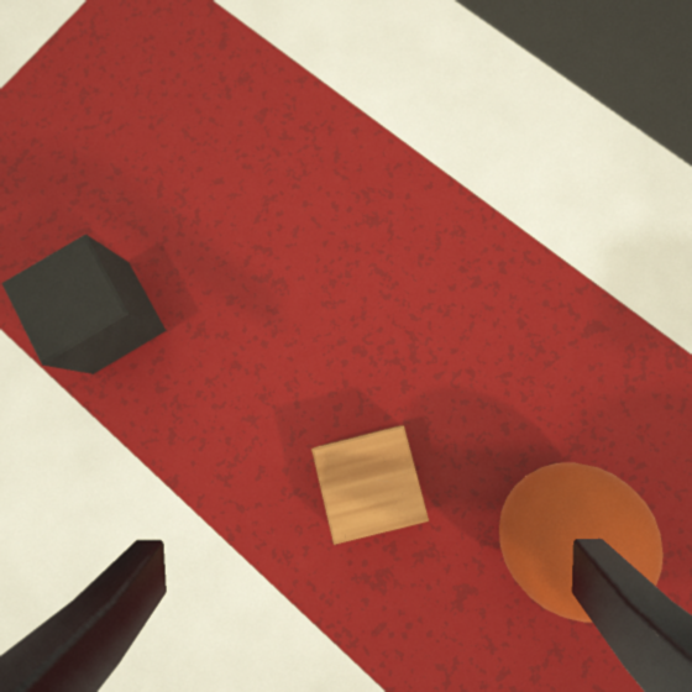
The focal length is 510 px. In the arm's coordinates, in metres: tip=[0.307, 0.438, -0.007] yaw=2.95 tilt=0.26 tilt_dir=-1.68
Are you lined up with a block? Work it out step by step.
Block: at (370, 485)
Going straight down, the gripper lands at: (369, 510)
Error right in the picture ≈ 0.001 m
Error up in the picture ≈ 0.010 m
Picture right, in the arm's axes = (cos(yaw), sin(yaw)) = (cos(2.95), sin(2.95)) = (-0.982, 0.190)
Picture up, in the arm's axes = (-sin(yaw), cos(yaw)) = (-0.190, -0.982)
Move = error right × picture right + error up × picture up = 0.001 × (-0.982, 0.190) + 0.010 × (-0.190, -0.982) = (-0.003, -0.010) m
Target = tip + move = (0.307, 0.438) + (-0.003, -0.010) = (0.304, 0.428) m
Distance to move = √((-0.003)² + (-0.010)²) = 0.010 m
Lined up (within 0.02 m)? 0.010 < 0.02, so yes
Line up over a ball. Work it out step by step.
Ball: at (566, 517)
Going straight down, the gripper lands at: (369, 510)
Error right in the picture ≈ 0.069 m
Error up in the picture ≈ 0.002 m
Picture right, in the arm's axes = (cos(yaw), sin(yaw)) = (cos(2.95), sin(2.95)) = (-0.982, 0.190)
Picture up, in the arm's axes = (-sin(yaw), cos(yaw)) = (-0.190, -0.982)
Move = error right × picture right + error up × picture up = 0.069 × (-0.982, 0.190) + 0.002 × (-0.190, -0.982) = (-0.068, 0.011) m
Target = tip + move = (0.307, 0.438) + (-0.068, 0.011) = (0.239, 0.449) m
Distance to move = √((-0.068)² + 0.011²) = 0.069 m
Lined up before moving (within 0.02 m)? 0.069 ≥ 0.02, so no
